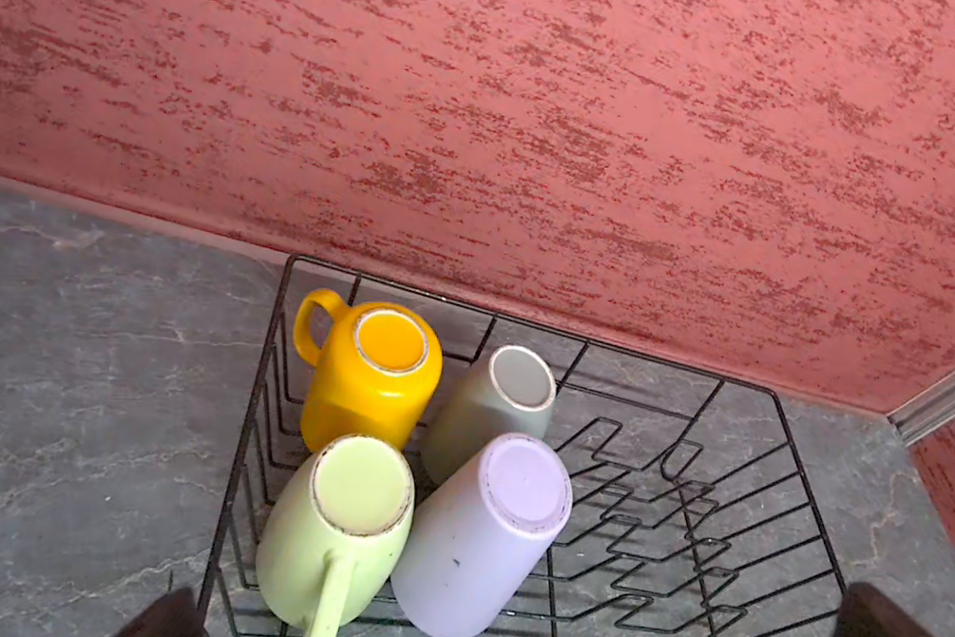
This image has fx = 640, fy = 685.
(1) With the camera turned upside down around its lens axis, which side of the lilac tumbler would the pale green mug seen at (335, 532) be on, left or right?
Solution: right
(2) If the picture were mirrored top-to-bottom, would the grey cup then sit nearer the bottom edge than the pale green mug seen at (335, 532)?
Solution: yes
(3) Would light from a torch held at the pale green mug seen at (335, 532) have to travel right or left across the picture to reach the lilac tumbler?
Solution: right
